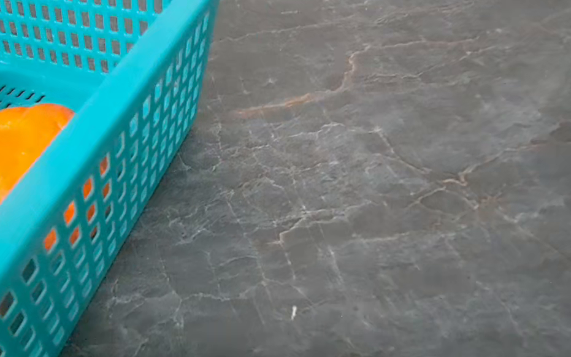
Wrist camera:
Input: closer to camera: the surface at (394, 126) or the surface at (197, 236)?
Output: The surface at (197, 236) is nearer.
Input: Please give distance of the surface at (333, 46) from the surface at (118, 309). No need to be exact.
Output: Looks like 24 centimetres.
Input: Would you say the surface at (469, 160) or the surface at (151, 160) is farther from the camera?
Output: the surface at (469, 160)
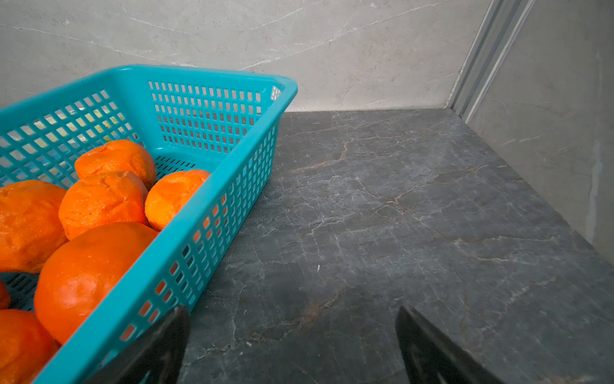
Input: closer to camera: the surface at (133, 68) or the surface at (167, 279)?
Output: The surface at (167, 279) is nearer.
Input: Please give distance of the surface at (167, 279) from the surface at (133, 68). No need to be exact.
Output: Looks like 26 centimetres.
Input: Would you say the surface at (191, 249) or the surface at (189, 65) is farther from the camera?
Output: the surface at (189, 65)
